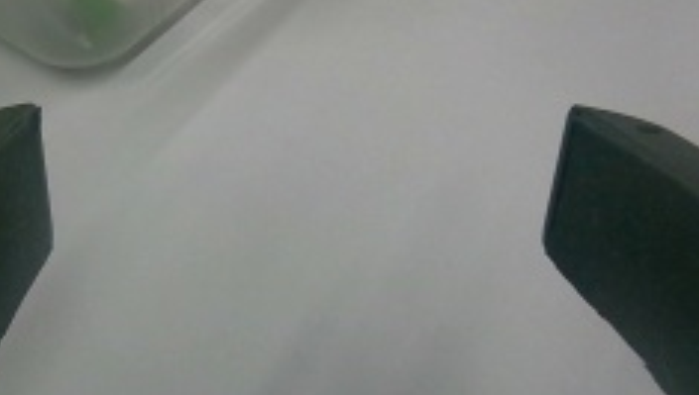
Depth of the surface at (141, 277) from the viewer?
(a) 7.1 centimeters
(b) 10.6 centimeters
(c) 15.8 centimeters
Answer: (c)
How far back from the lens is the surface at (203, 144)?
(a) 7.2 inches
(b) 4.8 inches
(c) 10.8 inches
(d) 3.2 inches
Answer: (a)
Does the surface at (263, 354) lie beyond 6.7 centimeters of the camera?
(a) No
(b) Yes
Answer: (b)
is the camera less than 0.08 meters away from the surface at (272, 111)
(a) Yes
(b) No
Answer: (b)
